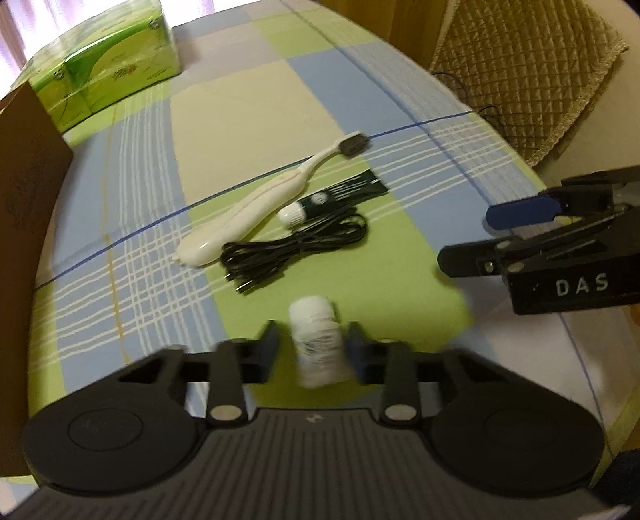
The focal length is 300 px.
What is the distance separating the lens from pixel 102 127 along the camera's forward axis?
26.1cm

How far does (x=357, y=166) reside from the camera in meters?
0.230

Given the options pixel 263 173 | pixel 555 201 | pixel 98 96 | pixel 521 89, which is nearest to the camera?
pixel 555 201

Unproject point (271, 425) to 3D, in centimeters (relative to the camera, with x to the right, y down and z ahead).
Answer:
(-1.0, 3.7, 5.9)

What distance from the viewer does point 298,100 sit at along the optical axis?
26.5 centimetres

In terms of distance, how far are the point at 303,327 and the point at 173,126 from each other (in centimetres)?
23.8

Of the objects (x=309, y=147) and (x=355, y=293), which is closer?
(x=355, y=293)

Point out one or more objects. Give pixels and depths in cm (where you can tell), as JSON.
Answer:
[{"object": "brown box", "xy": [24, 180]}, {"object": "coiled black cable", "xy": [292, 248]}, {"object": "white toothbrush", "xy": [256, 208], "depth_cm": 20.5}, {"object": "white pill bottle", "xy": [318, 340], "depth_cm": 13.8}, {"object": "quilted chair", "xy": [520, 68], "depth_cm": 45.3}, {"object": "white cap", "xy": [293, 215], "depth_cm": 19.7}]

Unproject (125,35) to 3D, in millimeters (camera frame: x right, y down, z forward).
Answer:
(-213, -249, 212)

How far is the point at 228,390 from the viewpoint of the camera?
69 millimetres

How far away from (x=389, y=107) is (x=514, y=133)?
0.526 metres

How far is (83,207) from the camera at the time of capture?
0.213 metres

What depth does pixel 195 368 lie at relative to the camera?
0.084 metres

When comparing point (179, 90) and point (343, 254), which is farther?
point (179, 90)

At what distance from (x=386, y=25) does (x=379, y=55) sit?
439mm

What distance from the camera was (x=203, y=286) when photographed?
18.7 cm

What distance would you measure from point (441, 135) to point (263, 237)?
0.193 meters

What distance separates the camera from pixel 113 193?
219mm
